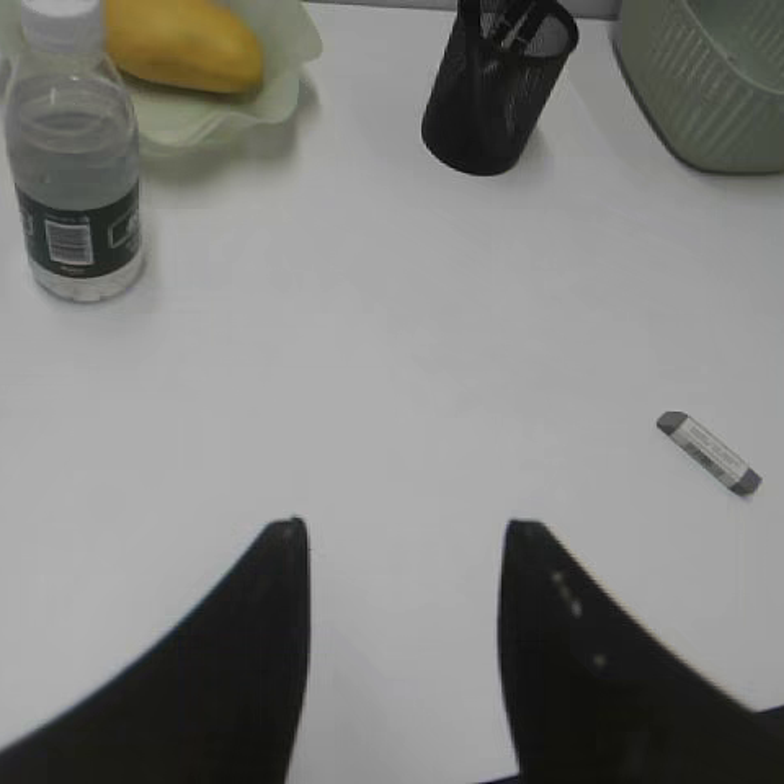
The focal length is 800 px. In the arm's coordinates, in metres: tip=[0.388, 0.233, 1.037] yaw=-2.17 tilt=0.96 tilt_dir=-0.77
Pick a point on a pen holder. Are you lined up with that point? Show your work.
Pen holder: pixel (508, 49)
Going straight down, the gripper lands at: (243, 768)
Offset right in the image ~ 0.112 m
Offset up in the image ~ 0.390 m
Image right, in the arm's axes = (cos(yaw), sin(yaw)) = (cos(-2.17), sin(-2.17)) = (-0.564, -0.826)
Image up, in the arm's axes = (-sin(yaw), cos(yaw)) = (0.826, -0.564)
Move = offset right * image right + offset up * image up = 0.112 * (-0.564, -0.826) + 0.390 * (0.826, -0.564) = (0.259, -0.312) m
Target = tip + move = (0.388, 0.233) + (0.259, -0.312) = (0.647, -0.079) m
Length of the move = sqrt(0.259**2 + (-0.312)**2) = 0.405 m
Lined up (within 0.02 m)? 0.405 >= 0.02, so no
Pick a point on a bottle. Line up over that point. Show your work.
Bottle: pixel (72, 139)
Going straight down, the gripper lands at: (243, 768)
Offset right in the image ~ -0.110 m
Offset up in the image ~ 0.235 m
Image right, in the arm's axes = (cos(yaw), sin(yaw)) = (cos(-2.17), sin(-2.17)) = (-0.564, -0.826)
Image up, in the arm's axes = (-sin(yaw), cos(yaw)) = (0.826, -0.564)
Move = offset right * image right + offset up * image up = -0.110 * (-0.564, -0.826) + 0.235 * (0.826, -0.564) = (0.256, -0.042) m
Target = tip + move = (0.388, 0.233) + (0.256, -0.042) = (0.644, 0.191) m
Length of the move = sqrt(0.256**2 + (-0.042)**2) = 0.259 m
Lined up to begin with (within 0.02 m)? 0.259 >= 0.02, so no
